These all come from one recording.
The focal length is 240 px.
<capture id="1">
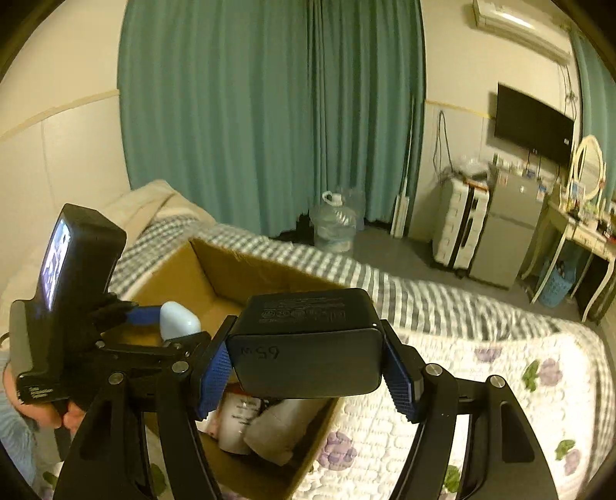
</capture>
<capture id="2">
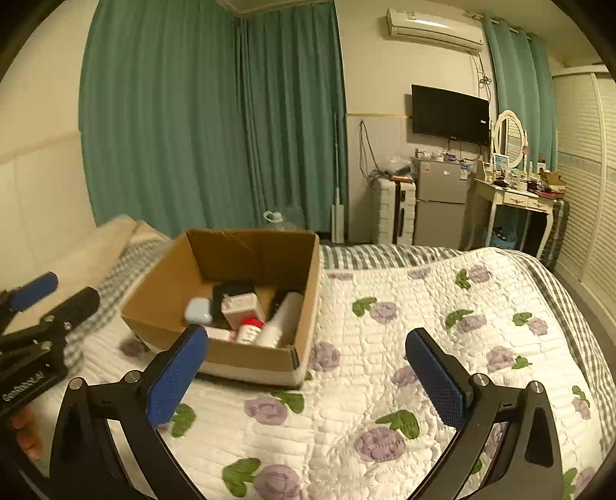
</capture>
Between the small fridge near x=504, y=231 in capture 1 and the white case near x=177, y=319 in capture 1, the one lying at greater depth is the small fridge.
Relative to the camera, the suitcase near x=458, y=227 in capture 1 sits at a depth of 128cm.
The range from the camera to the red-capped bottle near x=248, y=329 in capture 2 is 29cm.
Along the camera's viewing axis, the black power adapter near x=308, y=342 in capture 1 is 9cm out.
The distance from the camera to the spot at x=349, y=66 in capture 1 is 146cm.
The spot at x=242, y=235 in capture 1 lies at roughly 48cm from the camera.
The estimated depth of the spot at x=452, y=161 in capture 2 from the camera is 138cm.
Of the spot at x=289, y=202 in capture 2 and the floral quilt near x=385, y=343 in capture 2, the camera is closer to the floral quilt near x=385, y=343 in capture 2.
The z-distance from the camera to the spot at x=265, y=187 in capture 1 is 153cm.
